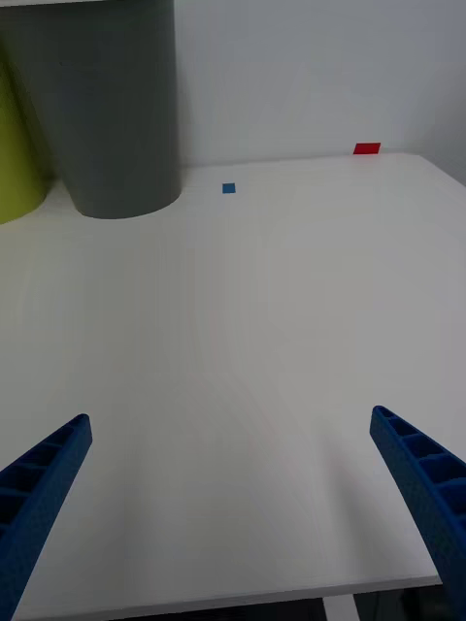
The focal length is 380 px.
Estimate depth: the gray bin located at (116, 106). -> 431 mm from the camera.
Does this frame include the light green bin? -> Yes.
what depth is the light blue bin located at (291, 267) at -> No light blue bin in view, so I can't say.
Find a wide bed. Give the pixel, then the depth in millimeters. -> I can't find the wide bed in this picture.
